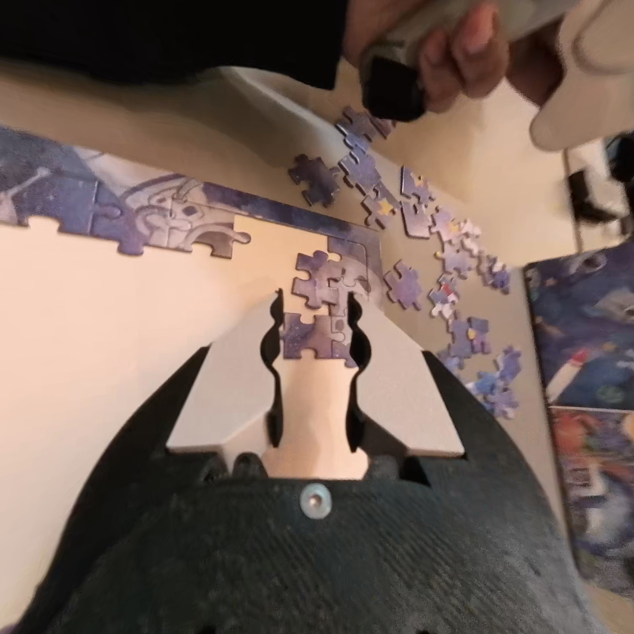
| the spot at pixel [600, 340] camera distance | 9.7 inches |
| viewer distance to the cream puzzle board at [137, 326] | 4.9 inches |
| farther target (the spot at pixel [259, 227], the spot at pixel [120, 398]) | the spot at pixel [259, 227] |
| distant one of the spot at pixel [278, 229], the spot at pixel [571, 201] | the spot at pixel [571, 201] |
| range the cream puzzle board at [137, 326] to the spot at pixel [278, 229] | 3.7 inches |
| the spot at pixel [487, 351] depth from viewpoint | 9.5 inches |
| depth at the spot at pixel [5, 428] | 3.9 inches |
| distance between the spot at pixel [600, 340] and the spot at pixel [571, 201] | 10.3 inches |
